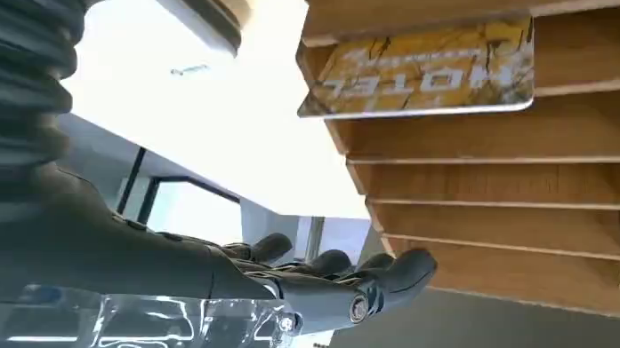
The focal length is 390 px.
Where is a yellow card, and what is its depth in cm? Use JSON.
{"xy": [419, 68], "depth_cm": 9.5}
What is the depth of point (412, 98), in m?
0.09
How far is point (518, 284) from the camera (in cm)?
18.1
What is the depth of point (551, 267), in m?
0.18
